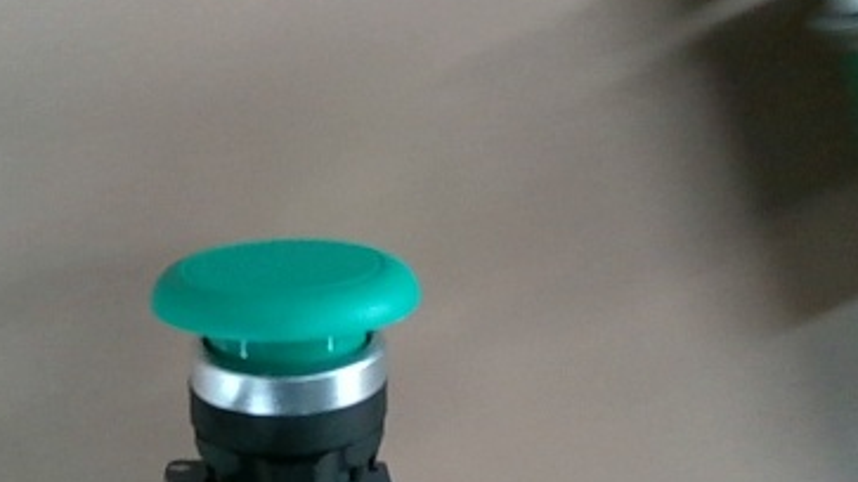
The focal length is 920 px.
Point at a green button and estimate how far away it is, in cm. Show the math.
Pixel: (282, 294)
Edge pixels: (152, 307), (414, 307)
Size in pixels = 414 − 152 = 262 px
Actual size ≈ 3.8 cm
Depth = focal length × actual size / size in pixels = 920 × 3.8 / 262 = 13.3 cm
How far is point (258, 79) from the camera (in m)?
0.232
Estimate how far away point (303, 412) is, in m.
0.126
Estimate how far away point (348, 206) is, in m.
0.245
